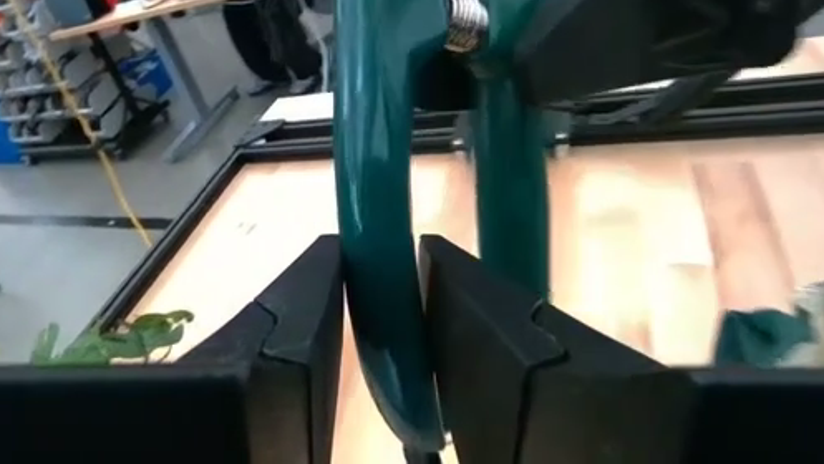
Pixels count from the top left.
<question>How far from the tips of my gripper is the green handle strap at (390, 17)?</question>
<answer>The green handle strap at (390, 17) is 4.8 cm away.</answer>
